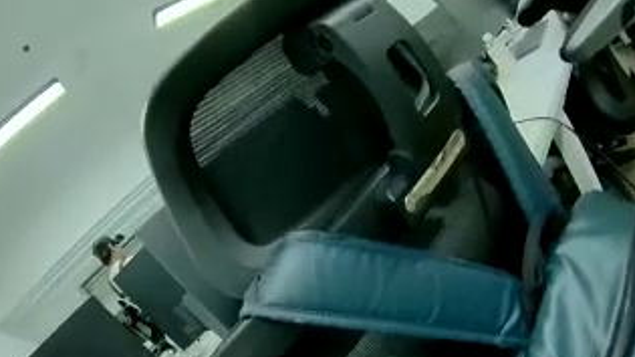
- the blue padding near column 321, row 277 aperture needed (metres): 0.057
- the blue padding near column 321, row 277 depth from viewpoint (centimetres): 18.8
